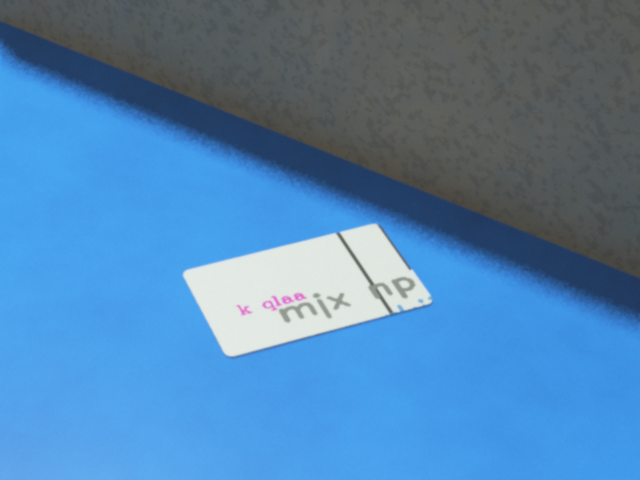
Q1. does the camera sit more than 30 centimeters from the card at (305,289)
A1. Yes.

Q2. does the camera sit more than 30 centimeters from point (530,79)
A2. Yes.

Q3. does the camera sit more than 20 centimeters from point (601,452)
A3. Yes.

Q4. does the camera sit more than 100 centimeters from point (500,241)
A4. No.

